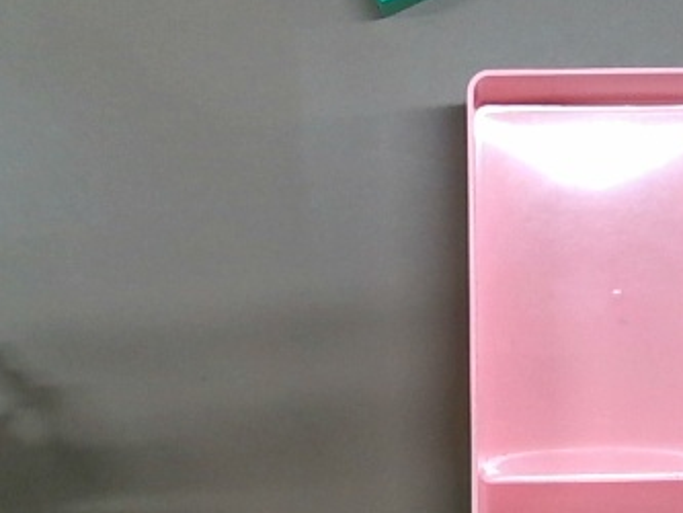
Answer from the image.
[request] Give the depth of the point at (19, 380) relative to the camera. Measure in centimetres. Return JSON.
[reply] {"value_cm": 65.8}
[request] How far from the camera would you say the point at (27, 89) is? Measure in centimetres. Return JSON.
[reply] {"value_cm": 63.7}
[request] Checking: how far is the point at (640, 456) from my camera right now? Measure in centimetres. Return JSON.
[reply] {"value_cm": 60.8}
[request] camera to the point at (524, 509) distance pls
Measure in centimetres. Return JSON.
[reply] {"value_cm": 57.4}
